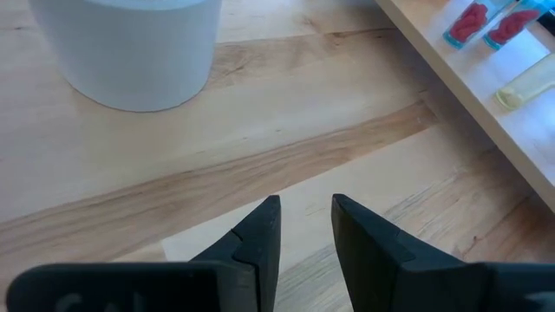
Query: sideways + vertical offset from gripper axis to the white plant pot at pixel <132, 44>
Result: Left by 3.1 inches, up by 2.4 inches
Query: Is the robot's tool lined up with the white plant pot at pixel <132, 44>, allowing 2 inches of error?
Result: Nope
